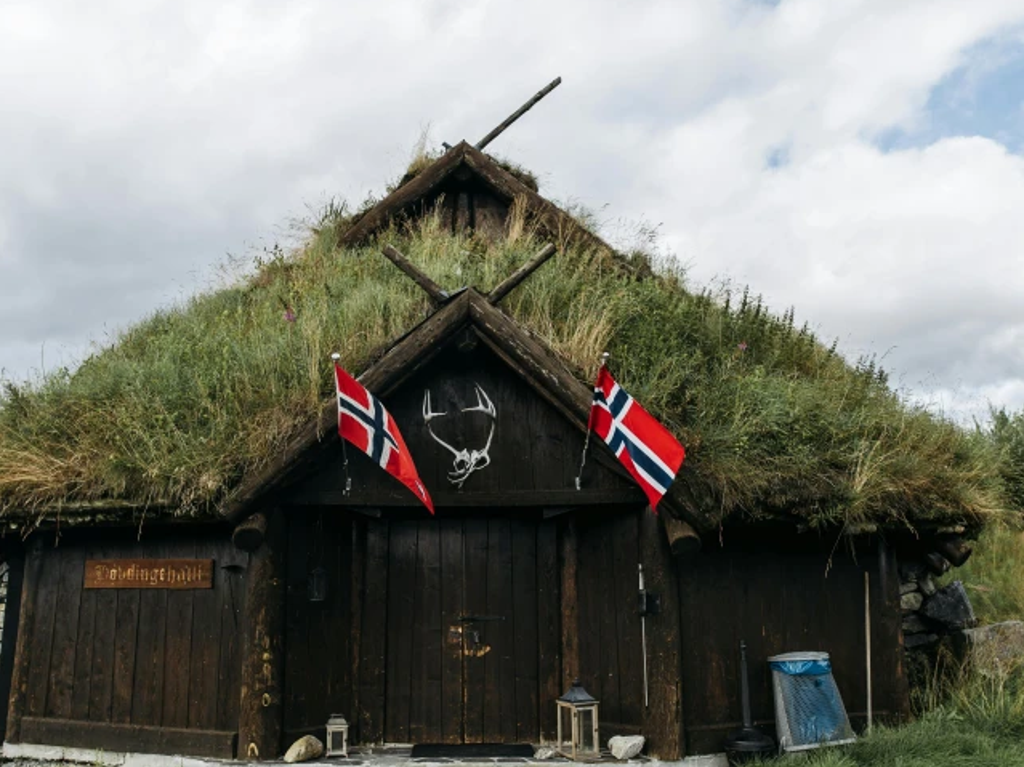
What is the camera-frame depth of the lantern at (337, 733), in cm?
698.8
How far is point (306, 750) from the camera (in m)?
6.707
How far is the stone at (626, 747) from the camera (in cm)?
666.4
